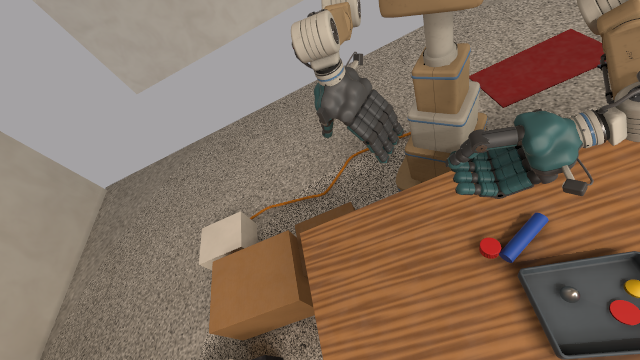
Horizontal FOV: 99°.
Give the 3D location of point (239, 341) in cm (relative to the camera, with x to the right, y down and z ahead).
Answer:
(-50.6, 101.6, 172.4)

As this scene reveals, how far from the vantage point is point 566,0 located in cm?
230.0

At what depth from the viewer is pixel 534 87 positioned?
1.928 metres

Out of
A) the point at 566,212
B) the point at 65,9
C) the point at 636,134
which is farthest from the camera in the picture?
the point at 65,9

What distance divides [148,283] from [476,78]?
3.175m

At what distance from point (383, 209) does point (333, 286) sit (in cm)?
27.9

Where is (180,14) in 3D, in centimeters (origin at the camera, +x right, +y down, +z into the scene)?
(-225.9, -268.0, 443.6)

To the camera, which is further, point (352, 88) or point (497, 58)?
point (497, 58)

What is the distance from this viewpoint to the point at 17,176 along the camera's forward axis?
2.679 m

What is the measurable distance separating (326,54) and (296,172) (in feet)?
6.231

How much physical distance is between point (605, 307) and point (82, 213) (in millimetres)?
4156

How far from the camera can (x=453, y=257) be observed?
2.336 ft

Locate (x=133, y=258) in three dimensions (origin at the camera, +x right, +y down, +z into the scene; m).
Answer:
(-1.746, 0.735, 2.565)

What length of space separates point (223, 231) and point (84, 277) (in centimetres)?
183.4

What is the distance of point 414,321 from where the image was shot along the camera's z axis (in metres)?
0.665

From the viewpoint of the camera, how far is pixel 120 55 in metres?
4.686

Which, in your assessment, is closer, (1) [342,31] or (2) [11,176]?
(1) [342,31]

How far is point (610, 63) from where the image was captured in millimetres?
481

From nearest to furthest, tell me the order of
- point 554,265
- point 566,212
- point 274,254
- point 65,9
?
point 554,265 < point 566,212 < point 274,254 < point 65,9

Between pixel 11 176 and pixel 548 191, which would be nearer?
pixel 548 191

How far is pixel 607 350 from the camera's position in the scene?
51.5 cm

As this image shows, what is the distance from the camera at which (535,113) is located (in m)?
0.469

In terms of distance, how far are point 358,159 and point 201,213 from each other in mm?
1535
